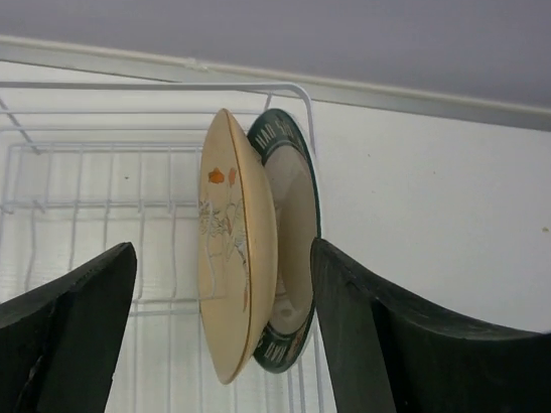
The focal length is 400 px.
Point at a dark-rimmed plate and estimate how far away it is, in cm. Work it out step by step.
Pixel: (294, 205)
Opposite edges: (281, 109), (289, 366)
Size in the image = √((289 - 281)² + (366 - 109)²) = 257 px
Real size ≈ 17.5 cm
Depth = focal length × real size / size in the image = 400 × 17.5 / 257 = 27.2 cm
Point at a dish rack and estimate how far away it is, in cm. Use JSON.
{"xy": [64, 184], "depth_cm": 41.8}
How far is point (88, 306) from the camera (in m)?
0.101
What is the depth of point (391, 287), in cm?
9.8
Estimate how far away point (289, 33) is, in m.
0.423
